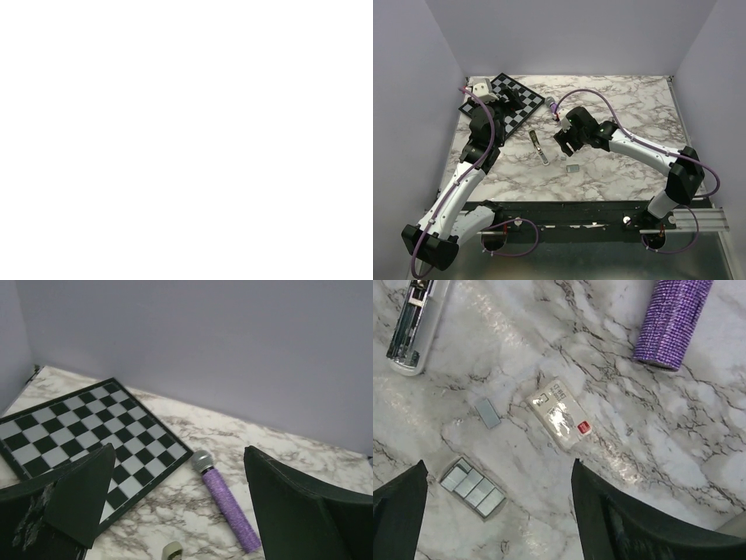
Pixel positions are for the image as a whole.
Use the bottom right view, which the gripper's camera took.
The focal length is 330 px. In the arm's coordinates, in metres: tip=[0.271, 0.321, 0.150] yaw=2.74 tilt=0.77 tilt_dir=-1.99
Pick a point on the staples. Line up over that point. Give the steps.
Staples: at (487, 412)
Where the gripper would land: (502, 435)
Error right in the image ≈ -0.013 m
Error up in the image ≈ 0.020 m
Image right, in the arm's axes = (cos(yaw), sin(yaw)) = (cos(2.74), sin(2.74)) = (-0.920, 0.391)
Image up, in the arm's axes = (-sin(yaw), cos(yaw)) = (-0.391, -0.920)
Move = error right * image right + error up * image up = -0.013 * (-0.920, 0.391) + 0.020 * (-0.391, -0.920) = (0.004, -0.023) m
Goal = tip + move = (0.271, 0.321) + (0.004, -0.023) = (0.275, 0.298) m
Distance to move = sqrt(0.004^2 + (-0.023)^2) = 0.023 m
Lined up before the move (within 0.02 m)? 0.023 >= 0.02, so no
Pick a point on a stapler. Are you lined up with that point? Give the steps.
Stapler: at (420, 302)
Where the gripper would land: (502, 435)
Error right in the image ≈ -0.059 m
Error up in the image ≈ 0.103 m
Image right, in the arm's axes = (cos(yaw), sin(yaw)) = (cos(2.74), sin(2.74)) = (-0.920, 0.391)
Image up, in the arm's axes = (-sin(yaw), cos(yaw)) = (-0.391, -0.920)
Move = error right * image right + error up * image up = -0.059 * (-0.920, 0.391) + 0.103 * (-0.391, -0.920) = (0.014, -0.118) m
Goal = tip + move = (0.271, 0.321) + (0.014, -0.118) = (0.285, 0.203) m
Distance to move = sqrt(0.014^2 + (-0.118)^2) = 0.119 m
Lined up (within 0.02 m)? 0.119 >= 0.02, so no
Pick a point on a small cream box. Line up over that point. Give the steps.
Small cream box: at (559, 412)
Where the gripper would land: (502, 435)
Error right in the image ≈ 0.046 m
Error up in the image ≈ 0.020 m
Image right, in the arm's axes = (cos(yaw), sin(yaw)) = (cos(2.74), sin(2.74)) = (-0.920, 0.391)
Image up, in the arm's axes = (-sin(yaw), cos(yaw)) = (-0.391, -0.920)
Move = error right * image right + error up * image up = 0.046 * (-0.920, 0.391) + 0.020 * (-0.391, -0.920) = (-0.050, 0.000) m
Goal = tip + move = (0.271, 0.321) + (-0.050, 0.000) = (0.221, 0.321) m
Distance to move = sqrt((-0.050)^2 + 0.000^2) = 0.050 m
Lined up before the move (within 0.02 m)? 0.050 >= 0.02, so no
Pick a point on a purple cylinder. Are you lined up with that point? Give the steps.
Purple cylinder: at (679, 295)
Where the gripper would land: (502, 435)
Error right in the image ≈ 0.128 m
Error up in the image ≈ 0.104 m
Image right, in the arm's axes = (cos(yaw), sin(yaw)) = (cos(2.74), sin(2.74)) = (-0.920, 0.391)
Image up, in the arm's axes = (-sin(yaw), cos(yaw)) = (-0.391, -0.920)
Move = error right * image right + error up * image up = 0.128 * (-0.920, 0.391) + 0.104 * (-0.391, -0.920) = (-0.158, -0.046) m
Goal = tip + move = (0.271, 0.321) + (-0.158, -0.046) = (0.113, 0.275) m
Distance to move = sqrt((-0.158)^2 + (-0.046)^2) = 0.165 m
Lined up (within 0.02 m)? 0.165 >= 0.02, so no
